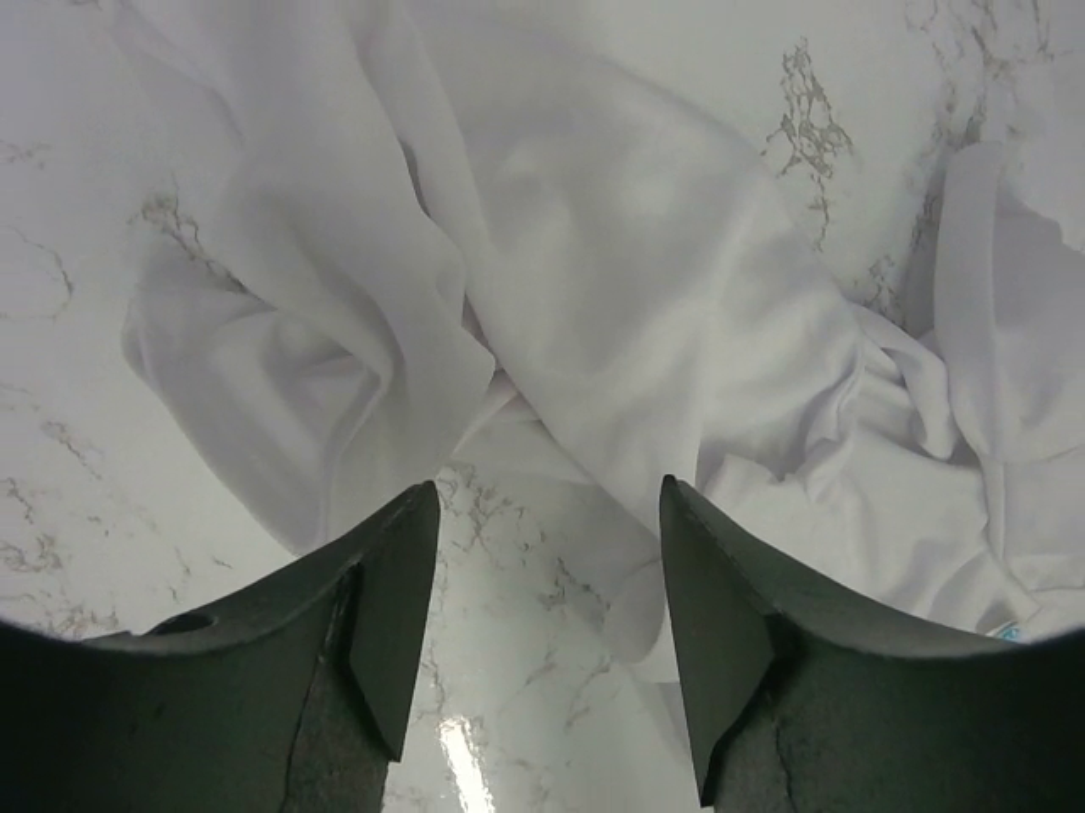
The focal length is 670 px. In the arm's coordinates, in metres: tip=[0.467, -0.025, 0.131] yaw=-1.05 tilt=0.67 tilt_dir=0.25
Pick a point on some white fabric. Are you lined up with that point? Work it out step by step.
White fabric: pixel (428, 317)
Where the gripper would land if lowered straight down: (485, 387)
Error right in the image ≈ -0.022 m
Error up in the image ≈ 0.034 m
Image right, in the arm's axes = (cos(yaw), sin(yaw)) = (cos(-1.05), sin(-1.05)) = (0.498, -0.867)
Image up, in the arm's axes = (-sin(yaw), cos(yaw)) = (0.867, 0.498)
Move = error right * image right + error up * image up = -0.022 * (0.498, -0.867) + 0.034 * (0.867, 0.498) = (0.019, 0.036) m
Goal = tip + move = (0.467, -0.025) + (0.019, 0.036) = (0.486, 0.011) m
Distance to move = sqrt(0.019^2 + 0.036^2) = 0.041 m
Lined up (within 0.02 m)? 0.041 >= 0.02, so no
